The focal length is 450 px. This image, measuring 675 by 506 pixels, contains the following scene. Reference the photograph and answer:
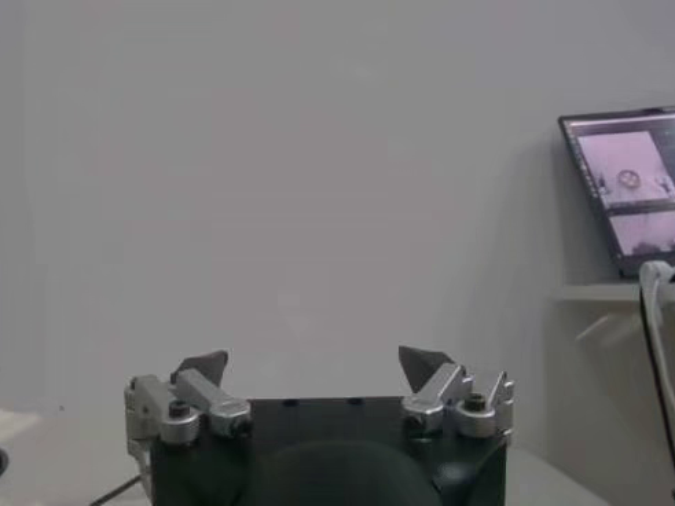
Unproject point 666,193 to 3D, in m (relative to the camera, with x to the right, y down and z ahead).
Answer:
(0.447, -0.081, 0.651)

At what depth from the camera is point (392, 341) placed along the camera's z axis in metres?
0.655

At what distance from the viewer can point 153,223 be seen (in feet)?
2.053

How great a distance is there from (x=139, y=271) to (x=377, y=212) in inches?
13.78

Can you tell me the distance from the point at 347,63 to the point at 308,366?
44.5cm

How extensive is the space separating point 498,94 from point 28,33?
70.0 cm

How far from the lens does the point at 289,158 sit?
0.656m

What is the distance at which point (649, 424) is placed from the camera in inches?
26.93

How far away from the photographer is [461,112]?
0.694 metres

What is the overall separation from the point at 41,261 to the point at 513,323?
0.681m

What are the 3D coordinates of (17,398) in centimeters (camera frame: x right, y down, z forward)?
(-44.4, 20.1, 58.6)

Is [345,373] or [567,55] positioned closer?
[345,373]

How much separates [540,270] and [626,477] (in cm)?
32.0

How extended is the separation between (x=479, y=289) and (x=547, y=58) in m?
0.370

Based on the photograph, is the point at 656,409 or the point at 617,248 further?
the point at 656,409

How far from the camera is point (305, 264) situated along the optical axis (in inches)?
25.50

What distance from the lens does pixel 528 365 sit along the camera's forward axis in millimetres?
675

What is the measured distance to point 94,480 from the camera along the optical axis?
0.591 meters

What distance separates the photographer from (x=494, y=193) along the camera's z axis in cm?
69.1

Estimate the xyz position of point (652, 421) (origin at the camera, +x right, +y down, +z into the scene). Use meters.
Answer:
(0.456, 0.245, 0.685)
